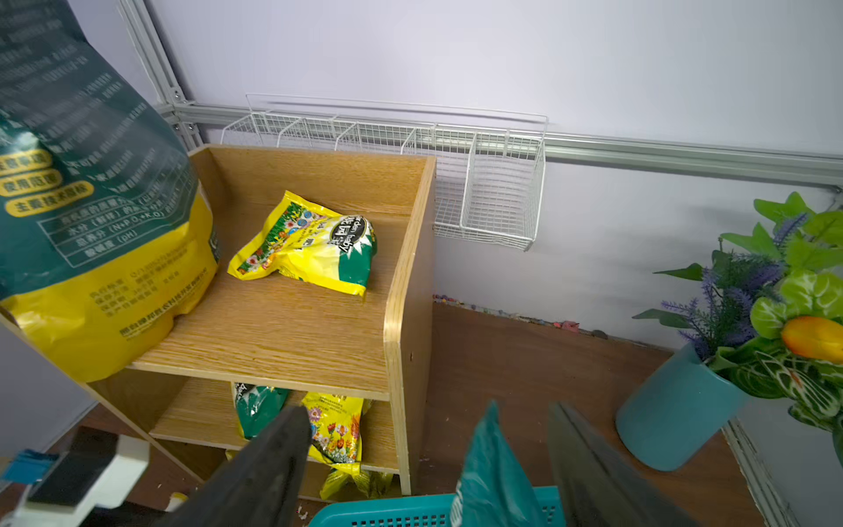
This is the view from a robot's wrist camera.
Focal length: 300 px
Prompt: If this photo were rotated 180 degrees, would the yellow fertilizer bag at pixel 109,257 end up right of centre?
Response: yes

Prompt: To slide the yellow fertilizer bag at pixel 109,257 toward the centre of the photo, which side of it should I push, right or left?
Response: left

